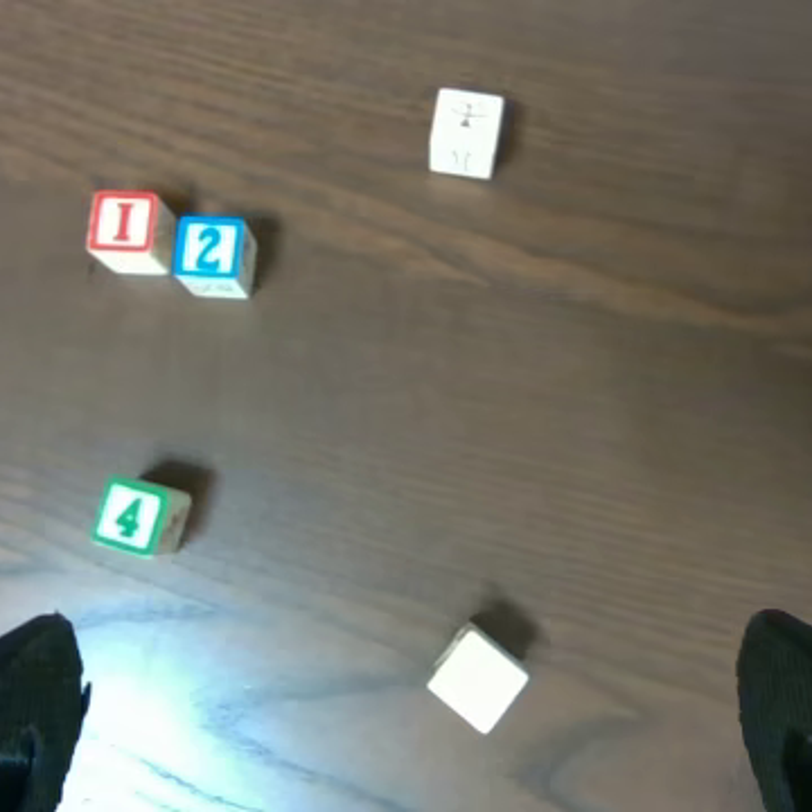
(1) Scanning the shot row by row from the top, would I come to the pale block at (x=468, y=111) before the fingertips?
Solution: Yes.
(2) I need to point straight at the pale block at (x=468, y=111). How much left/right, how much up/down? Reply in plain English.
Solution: Jog 3.0 cm to the right and 5.3 cm up.
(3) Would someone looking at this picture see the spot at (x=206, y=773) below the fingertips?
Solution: Yes.
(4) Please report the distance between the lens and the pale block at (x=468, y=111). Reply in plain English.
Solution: About 34.0 cm.
